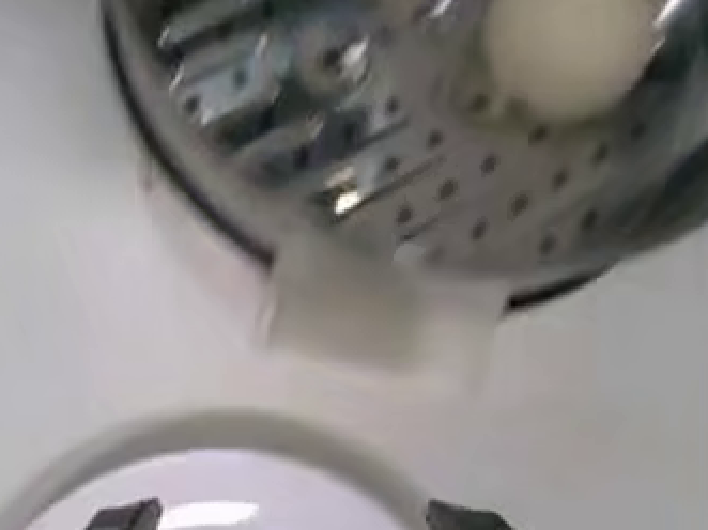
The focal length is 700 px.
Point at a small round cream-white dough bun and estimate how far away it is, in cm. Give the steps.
Pixel: (570, 22)
Endpoints: (482, 38), (657, 38)
Size in the image = 657 - 482 = 175 px
True size ≈ 7.3 cm
Depth = focal length · true size / size in the image = 700 · 7.3 / 175 = 29.2 cm
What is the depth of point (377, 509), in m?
0.433
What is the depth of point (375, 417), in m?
0.446
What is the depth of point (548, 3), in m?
0.297
